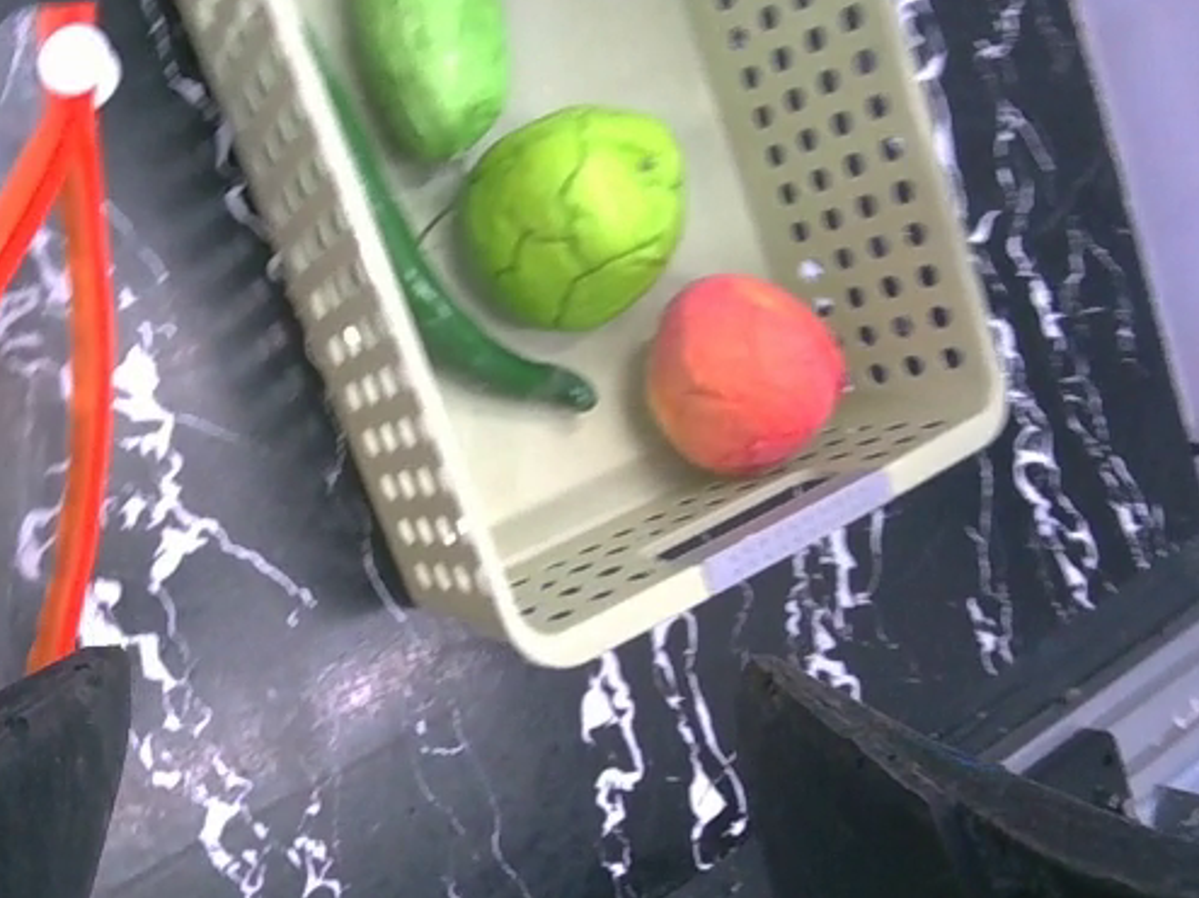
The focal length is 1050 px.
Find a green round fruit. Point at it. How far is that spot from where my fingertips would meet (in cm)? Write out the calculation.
Where the fingertips would meet: pixel (427, 680), depth: about 14.9 cm
Green round fruit: pixel (572, 192), depth: about 30.7 cm
Forward = object depth - fingertip depth = 30.7 - 14.9 = 15.8 cm
Right of the fingertips: about 4.0 cm
Down from the fingertips: about -12.4 cm
Straight-line distance = sqrt(forward^2 + right^2 + down^2) = sqrt(15.8^2 + 4.0^2 + (-12.4)^2) = 20.5 cm
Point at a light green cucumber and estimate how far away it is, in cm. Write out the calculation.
Location: (429, 18)
Opposite edges: (358, 67), (508, 49)
Size in pixels = sqrt((508 - 358)^2 + (67 - 49)^2) = 151 px
Real size: about 4.6 cm
Depth = focal length * real size / size in pixels = 1050 * 4.6 / 151 = 32.0 cm
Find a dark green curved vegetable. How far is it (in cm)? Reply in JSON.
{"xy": [459, 340], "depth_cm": 33.3}
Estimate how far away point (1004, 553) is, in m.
0.475
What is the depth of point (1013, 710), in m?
0.477
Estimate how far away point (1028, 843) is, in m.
0.079
